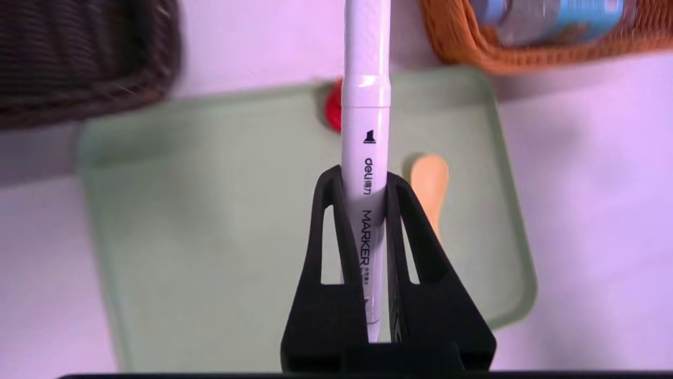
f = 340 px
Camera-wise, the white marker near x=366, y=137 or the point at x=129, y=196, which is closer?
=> The white marker near x=366, y=137.
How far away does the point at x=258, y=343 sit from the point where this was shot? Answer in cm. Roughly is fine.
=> 28 cm or so.
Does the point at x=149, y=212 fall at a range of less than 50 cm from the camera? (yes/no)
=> Yes
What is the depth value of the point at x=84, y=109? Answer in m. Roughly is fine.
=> Around 0.17 m.
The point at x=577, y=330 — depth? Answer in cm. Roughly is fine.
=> 38 cm from the camera.
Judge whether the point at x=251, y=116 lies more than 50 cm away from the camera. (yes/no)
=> No
